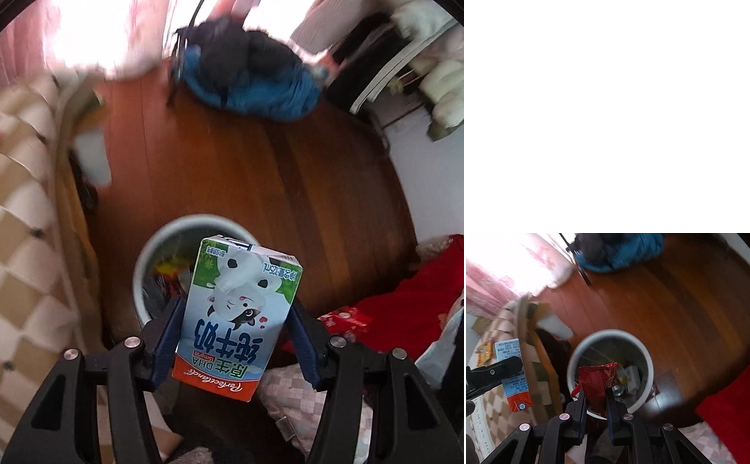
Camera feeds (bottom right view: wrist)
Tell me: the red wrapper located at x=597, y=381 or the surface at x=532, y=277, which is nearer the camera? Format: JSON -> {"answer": "red wrapper located at x=597, y=381"}
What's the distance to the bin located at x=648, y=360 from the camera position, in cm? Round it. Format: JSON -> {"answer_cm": 33}
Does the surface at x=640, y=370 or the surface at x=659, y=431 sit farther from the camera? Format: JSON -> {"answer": "surface at x=640, y=370"}
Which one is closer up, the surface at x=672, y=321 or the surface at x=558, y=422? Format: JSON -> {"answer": "surface at x=558, y=422"}
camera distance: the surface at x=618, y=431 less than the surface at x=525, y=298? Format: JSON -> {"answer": true}
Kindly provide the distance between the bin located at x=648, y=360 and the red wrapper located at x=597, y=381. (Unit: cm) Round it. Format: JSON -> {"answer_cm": 25}
